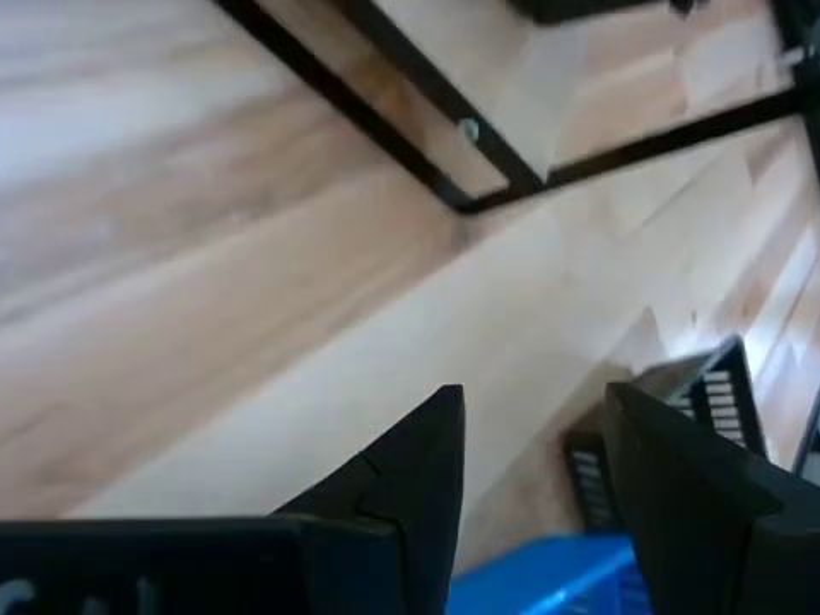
Which sits nearest the claw tips: the blue basket at (568, 574) or the black basket at (711, 407)? -> the blue basket
